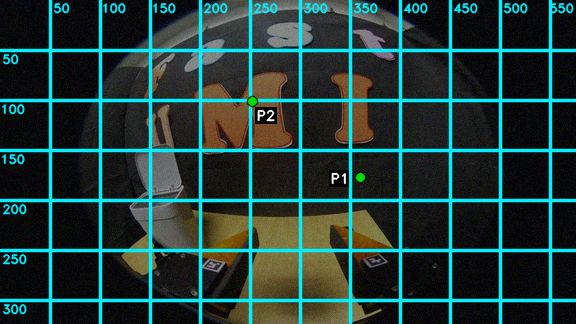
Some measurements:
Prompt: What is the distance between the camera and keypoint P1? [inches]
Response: Around 21.7 in.

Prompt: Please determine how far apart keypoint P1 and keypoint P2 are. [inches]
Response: Around 21.4 in.

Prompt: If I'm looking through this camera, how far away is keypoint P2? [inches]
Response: Around 18.1 in.

